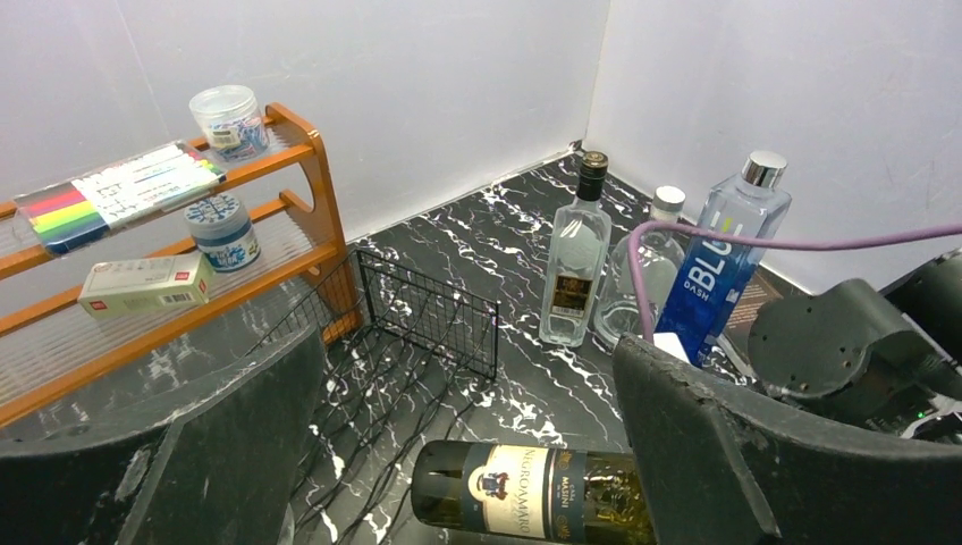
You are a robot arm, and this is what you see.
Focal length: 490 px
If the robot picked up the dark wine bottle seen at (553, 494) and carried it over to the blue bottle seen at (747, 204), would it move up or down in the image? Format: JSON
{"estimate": "up"}

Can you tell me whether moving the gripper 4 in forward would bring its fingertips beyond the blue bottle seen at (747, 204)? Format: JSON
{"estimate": false}

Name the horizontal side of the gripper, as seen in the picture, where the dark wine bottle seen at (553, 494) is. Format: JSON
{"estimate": "right"}

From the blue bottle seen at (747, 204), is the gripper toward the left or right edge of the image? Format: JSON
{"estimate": "left"}

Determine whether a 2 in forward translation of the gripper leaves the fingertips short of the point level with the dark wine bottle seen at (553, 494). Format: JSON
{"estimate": false}

